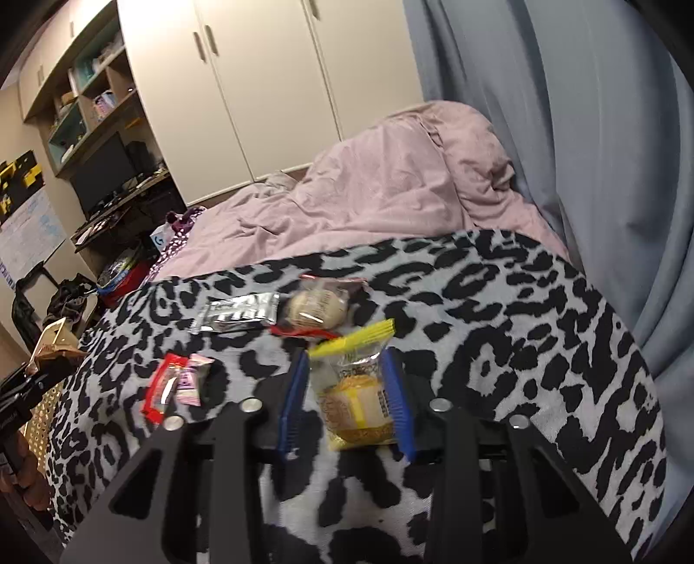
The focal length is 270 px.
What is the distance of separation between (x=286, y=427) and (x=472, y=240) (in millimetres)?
243

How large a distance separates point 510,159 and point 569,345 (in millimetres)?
662

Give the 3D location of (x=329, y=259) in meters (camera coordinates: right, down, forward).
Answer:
(-0.017, -0.027, 0.270)

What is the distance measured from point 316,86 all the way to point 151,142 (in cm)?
134.4

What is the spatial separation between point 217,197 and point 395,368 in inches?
54.78

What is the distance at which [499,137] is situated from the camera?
1.909ft

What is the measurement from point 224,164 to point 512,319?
4.312 feet

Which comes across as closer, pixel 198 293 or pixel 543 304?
pixel 543 304

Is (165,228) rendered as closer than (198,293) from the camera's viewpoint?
No

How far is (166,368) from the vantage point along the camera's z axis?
19.7 cm

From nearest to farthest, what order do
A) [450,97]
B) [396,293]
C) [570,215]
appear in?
1. [396,293]
2. [570,215]
3. [450,97]

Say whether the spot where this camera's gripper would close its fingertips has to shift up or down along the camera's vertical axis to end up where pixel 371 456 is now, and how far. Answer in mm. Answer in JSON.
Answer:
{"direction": "down", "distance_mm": 58}

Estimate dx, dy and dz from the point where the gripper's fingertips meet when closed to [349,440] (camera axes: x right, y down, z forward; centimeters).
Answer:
(0.1, 3.6, -1.9)

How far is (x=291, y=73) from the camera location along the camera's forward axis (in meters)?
0.821

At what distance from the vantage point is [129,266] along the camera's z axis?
4.496 feet

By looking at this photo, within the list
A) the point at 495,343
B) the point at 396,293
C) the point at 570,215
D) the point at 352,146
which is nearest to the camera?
the point at 495,343

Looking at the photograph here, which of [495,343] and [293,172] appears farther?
[293,172]

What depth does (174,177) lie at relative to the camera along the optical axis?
111.1 cm

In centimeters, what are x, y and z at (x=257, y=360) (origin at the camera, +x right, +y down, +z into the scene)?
(-7.0, 5.8, 19.6)

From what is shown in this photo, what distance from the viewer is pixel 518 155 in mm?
524

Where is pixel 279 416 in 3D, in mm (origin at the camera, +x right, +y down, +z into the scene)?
(-20, 38, 71)

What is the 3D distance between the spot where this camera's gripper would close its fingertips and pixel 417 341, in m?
0.070

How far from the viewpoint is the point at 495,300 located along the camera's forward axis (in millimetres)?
186

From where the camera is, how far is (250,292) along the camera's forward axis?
0.261 m

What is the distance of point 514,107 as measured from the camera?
43.1cm

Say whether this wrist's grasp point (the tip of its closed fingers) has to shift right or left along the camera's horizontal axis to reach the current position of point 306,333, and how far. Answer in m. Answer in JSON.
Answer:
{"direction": "left", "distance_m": 0.029}

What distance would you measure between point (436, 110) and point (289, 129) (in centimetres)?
61.6
